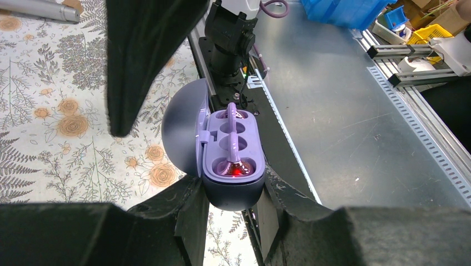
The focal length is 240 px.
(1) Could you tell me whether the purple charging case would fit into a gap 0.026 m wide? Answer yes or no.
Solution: no
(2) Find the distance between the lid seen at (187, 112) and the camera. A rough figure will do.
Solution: 0.11 m
